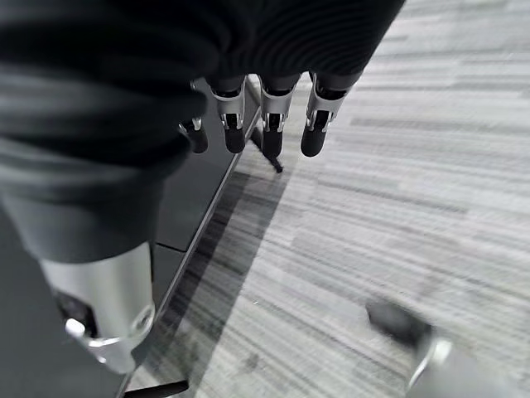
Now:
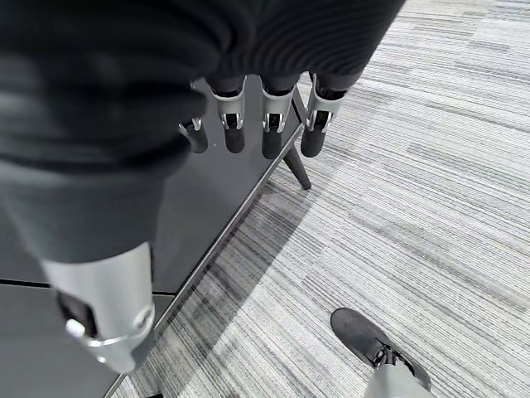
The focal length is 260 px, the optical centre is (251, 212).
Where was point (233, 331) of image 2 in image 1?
[242, 302]
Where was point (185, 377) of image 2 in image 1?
[206, 357]
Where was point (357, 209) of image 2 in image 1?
[323, 175]
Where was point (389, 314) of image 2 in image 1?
[366, 246]
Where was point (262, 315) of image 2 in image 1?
[265, 281]
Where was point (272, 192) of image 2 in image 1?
[252, 182]
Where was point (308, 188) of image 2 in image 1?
[281, 170]
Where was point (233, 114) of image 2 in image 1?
on the gripper
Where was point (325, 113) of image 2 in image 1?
on the gripper
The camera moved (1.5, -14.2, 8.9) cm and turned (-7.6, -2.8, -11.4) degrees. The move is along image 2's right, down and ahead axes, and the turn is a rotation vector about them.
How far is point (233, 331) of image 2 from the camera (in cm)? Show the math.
Same point in image 1: (242, 302)
Lens distortion: small
With the camera's turn undone = (242, 302) rotated by (7.6, 2.8, 11.4) degrees = (241, 263)
Disparity in y = 263 - 331 = -68 px
Pixels from centre = 263 - 212 = 51 px
Depth = (focal length * move down - pixels from centre * move ahead) / disparity = (260 * (-14.2) - 51 * 8.9) / (-68) = (-3692 - 453.9) / (-68) = -4145.9 / (-68) = 61.0 cm
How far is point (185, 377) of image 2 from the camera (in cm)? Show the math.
Same point in image 1: (206, 357)
Lens distortion: small
With the camera's turn undone = (206, 357) rotated by (7.6, 2.8, 11.4) degrees = (199, 304)
Disparity in y = 304 - 377 = -73 px
Pixels from centre = 304 - 212 = 92 px
Depth = (focal length * move down - pixels from centre * move ahead) / disparity = (260 * (-14.2) - 92 * 8.9) / (-73) = (-3692 - 818.8) / (-73) = -4510.8 / (-73) = 61.8 cm
